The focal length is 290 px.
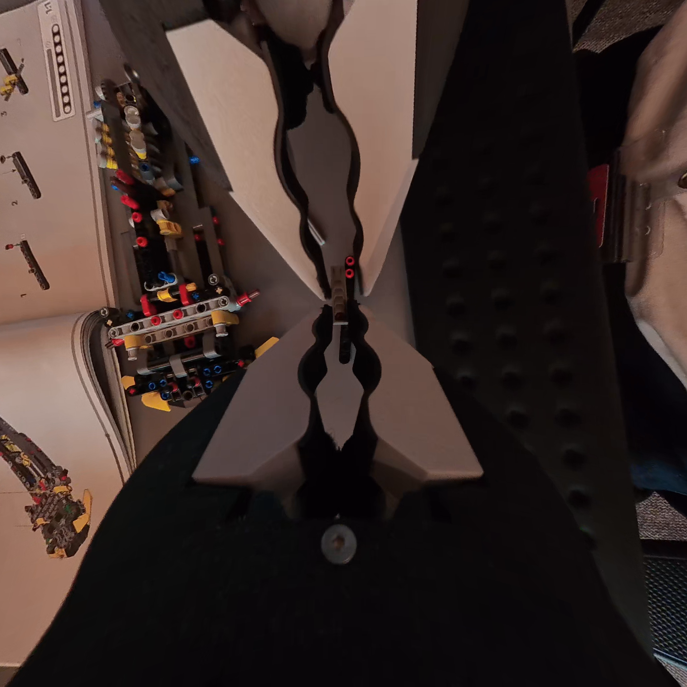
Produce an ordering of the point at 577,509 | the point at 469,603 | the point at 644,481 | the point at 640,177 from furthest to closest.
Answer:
the point at 644,481
the point at 640,177
the point at 577,509
the point at 469,603

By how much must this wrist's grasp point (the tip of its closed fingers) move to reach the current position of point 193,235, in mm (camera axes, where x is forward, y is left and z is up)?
(50, 106, 62)

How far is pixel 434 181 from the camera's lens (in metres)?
0.169

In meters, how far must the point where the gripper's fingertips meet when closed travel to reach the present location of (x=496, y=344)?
0.087

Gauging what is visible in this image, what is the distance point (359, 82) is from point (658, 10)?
4.555ft

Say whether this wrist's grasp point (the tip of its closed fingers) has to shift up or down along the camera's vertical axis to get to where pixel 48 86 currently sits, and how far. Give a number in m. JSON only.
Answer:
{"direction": "up", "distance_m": 0.189}

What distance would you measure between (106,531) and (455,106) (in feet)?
0.757

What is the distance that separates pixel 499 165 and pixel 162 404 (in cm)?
25.6

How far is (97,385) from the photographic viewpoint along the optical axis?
0.197m

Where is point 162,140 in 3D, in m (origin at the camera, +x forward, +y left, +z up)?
(0.207, 0.130, 0.146)

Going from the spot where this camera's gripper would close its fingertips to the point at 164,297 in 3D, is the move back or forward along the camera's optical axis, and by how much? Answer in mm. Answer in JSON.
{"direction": "forward", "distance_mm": 36}

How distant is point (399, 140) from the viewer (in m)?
0.095

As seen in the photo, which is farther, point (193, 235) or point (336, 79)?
point (193, 235)

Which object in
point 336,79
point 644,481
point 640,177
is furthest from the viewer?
point 644,481

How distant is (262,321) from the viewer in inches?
8.08

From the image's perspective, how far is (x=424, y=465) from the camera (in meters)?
0.067

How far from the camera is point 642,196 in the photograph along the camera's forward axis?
0.176 meters

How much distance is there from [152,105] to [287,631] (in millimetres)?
289

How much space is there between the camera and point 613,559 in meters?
0.149

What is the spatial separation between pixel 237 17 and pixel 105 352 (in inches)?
8.41

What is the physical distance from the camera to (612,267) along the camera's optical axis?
199mm

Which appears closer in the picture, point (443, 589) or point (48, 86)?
point (443, 589)

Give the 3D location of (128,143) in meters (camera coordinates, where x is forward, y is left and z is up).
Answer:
(0.195, 0.146, 0.135)

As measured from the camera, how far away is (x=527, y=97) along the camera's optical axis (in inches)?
6.13

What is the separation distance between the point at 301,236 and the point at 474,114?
0.133 meters

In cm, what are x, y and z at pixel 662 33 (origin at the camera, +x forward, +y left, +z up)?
(17.9, -19.7, 19.2)

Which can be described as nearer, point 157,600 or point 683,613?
point 157,600
